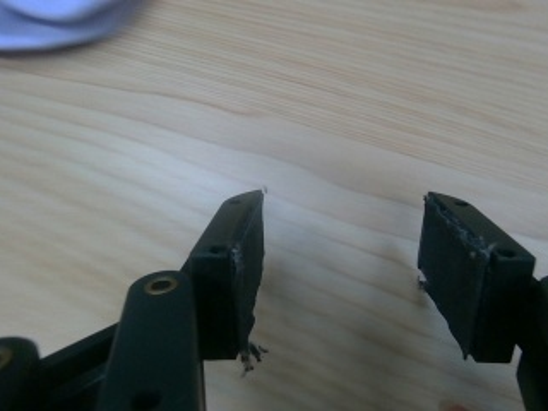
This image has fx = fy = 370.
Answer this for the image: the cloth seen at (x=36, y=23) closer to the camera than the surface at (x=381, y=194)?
Nope.

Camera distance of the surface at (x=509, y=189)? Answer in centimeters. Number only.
12.0

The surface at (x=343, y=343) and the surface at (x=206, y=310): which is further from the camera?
surface at (x=343, y=343)

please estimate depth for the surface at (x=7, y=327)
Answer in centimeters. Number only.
11.4

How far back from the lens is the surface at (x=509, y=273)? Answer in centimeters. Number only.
6.4

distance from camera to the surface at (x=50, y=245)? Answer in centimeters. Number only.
12.4

